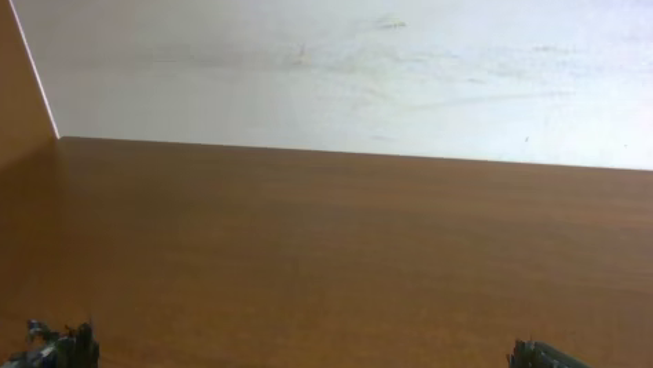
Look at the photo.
The spot at pixel (156, 228) appears at a camera distance of 46.5 cm.
The spot at pixel (533, 179) appears at a camera distance of 56.4 cm.
The spot at pixel (66, 139) appears at a camera distance of 69.8 cm.
